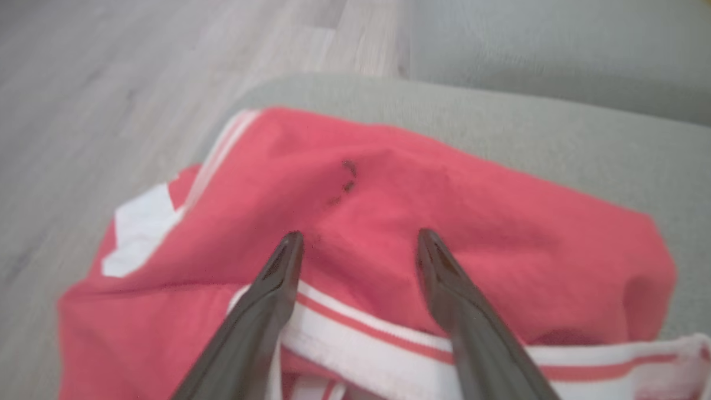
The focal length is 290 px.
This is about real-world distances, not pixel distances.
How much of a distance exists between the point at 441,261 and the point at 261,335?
54mm

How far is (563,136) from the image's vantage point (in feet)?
0.734

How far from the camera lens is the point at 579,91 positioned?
38.4 cm

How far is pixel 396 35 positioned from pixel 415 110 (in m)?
0.894

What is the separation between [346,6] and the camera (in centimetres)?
109.4

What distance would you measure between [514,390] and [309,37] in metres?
1.099

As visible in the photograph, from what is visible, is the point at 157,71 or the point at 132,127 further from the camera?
the point at 157,71

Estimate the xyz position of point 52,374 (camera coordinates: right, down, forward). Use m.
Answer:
(-0.507, 0.290, 0.440)

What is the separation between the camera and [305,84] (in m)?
0.278

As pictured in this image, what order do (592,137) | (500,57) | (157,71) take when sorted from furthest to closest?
(157,71)
(500,57)
(592,137)

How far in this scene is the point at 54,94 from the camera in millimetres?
812

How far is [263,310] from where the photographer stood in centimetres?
7.2

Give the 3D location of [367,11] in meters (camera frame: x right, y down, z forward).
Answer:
(0.043, -0.688, 1.073)

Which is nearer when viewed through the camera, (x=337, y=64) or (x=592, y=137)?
(x=592, y=137)

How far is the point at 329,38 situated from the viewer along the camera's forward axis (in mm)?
970

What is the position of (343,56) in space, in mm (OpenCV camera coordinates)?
(-36, -444, 914)

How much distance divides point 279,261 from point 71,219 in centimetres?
77.4

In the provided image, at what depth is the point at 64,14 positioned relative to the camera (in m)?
1.057

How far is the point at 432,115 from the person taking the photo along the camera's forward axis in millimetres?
236

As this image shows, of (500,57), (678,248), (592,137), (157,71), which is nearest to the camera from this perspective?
(678,248)

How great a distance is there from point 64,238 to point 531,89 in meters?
0.888

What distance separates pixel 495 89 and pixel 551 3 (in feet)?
0.480

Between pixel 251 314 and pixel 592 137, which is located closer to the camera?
pixel 251 314
